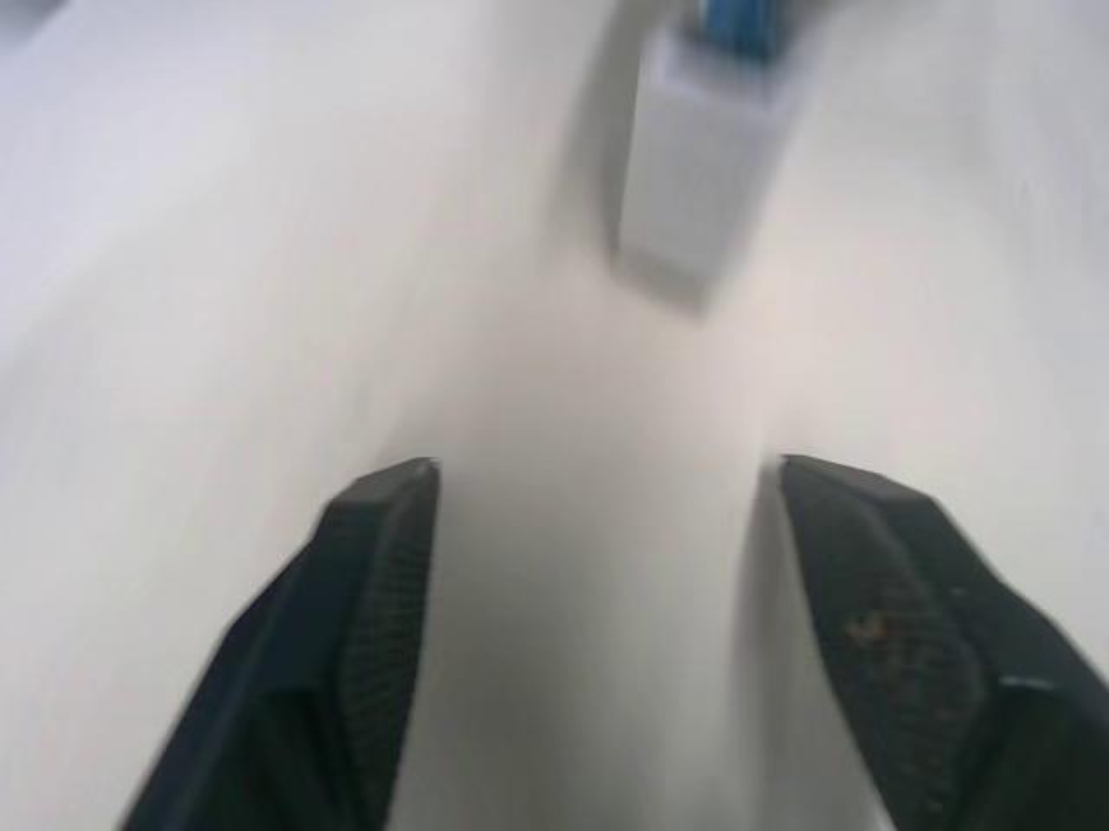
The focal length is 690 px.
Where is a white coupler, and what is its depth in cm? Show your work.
Pixel: (702, 165)
Opposite edges: (634, 133), (770, 174)
Span in pixels = √((770 - 634)² + (174 - 133)²) = 142 px
Physical span ≈ 1.9 cm
Depth = focal length · physical span / span in pixels = 690 · 1.9 / 142 = 9.2 cm
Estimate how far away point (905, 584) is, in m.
0.07
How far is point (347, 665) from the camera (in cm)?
6.3
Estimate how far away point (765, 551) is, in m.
0.10
